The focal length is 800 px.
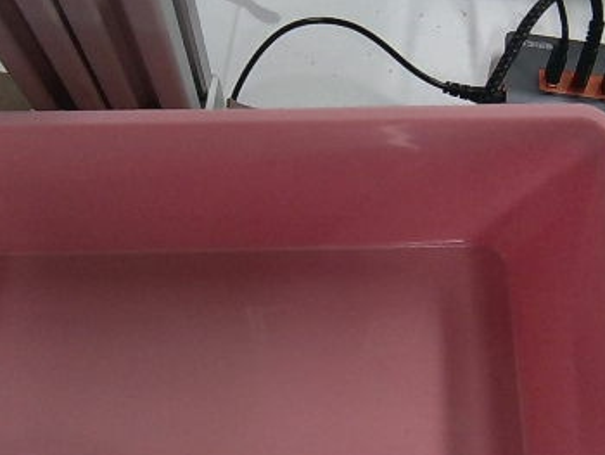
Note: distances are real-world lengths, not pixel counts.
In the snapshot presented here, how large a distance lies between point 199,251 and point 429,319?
9.3 cm

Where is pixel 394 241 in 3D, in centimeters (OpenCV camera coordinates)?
(3.6, 0.5, 31.0)

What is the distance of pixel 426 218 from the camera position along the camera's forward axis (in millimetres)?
288

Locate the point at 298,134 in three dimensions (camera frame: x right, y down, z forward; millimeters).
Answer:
(-1, -27, 229)

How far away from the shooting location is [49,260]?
1.029ft

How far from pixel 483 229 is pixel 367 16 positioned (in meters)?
0.219

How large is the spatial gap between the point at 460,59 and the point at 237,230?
0.745 feet

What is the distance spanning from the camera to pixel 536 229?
0.280 meters

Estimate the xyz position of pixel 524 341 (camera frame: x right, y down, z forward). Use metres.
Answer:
(0.083, 0.043, 0.296)

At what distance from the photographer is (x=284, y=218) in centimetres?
28.6

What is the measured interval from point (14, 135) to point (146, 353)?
10.7 centimetres

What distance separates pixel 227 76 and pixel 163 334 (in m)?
0.203

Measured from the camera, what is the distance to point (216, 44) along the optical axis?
1.537 feet

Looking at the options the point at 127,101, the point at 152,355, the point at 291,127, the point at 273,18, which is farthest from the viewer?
the point at 273,18

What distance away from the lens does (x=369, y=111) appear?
22.0cm

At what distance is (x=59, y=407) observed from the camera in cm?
29.6

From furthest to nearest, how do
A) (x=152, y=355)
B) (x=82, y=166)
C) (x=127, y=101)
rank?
(x=152, y=355) → (x=127, y=101) → (x=82, y=166)

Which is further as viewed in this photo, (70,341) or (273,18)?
(273,18)

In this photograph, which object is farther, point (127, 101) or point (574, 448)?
point (127, 101)

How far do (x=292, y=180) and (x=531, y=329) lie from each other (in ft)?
0.346

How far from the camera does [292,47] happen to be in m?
0.466

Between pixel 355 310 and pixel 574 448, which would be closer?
pixel 574 448

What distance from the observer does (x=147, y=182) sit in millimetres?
257
